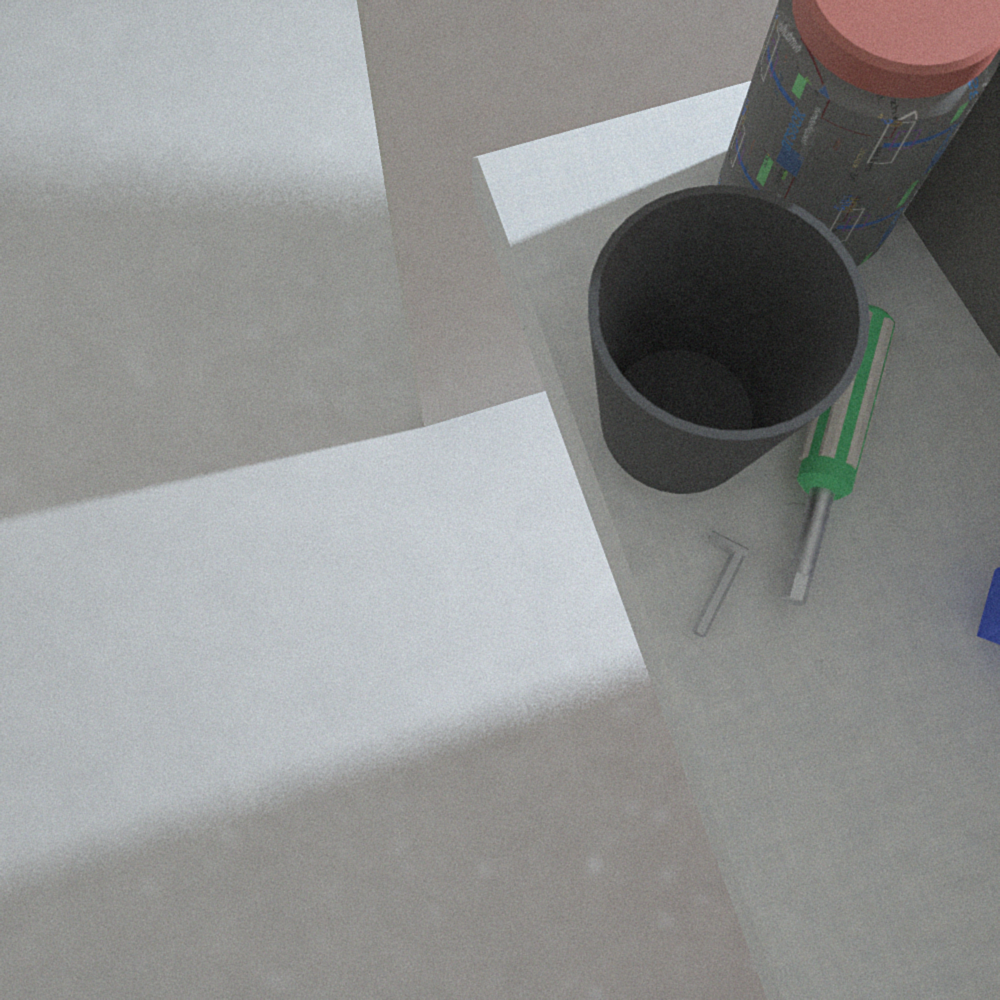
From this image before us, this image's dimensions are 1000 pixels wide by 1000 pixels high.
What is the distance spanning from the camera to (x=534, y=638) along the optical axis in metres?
1.132

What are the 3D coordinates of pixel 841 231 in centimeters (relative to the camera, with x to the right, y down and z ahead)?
(12.7, -10.0, 42.0)

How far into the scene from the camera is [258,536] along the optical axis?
45.67 inches

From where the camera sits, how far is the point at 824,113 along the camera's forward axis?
0.365 meters

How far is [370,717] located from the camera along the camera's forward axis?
3.631ft

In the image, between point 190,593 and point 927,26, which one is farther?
point 190,593

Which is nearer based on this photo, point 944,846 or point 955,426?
point 944,846

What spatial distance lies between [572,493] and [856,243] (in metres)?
0.755

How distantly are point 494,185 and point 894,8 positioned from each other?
0.579 feet

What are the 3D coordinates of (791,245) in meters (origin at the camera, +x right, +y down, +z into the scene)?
(0.096, -0.084, 0.372)

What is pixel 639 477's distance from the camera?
42.5 cm

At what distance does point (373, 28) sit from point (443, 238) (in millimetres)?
240

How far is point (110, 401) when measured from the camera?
47.34 inches

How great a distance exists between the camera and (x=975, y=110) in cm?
40.1

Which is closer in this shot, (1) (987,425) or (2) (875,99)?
(2) (875,99)

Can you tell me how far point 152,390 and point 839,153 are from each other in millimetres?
960

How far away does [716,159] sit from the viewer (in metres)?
0.475
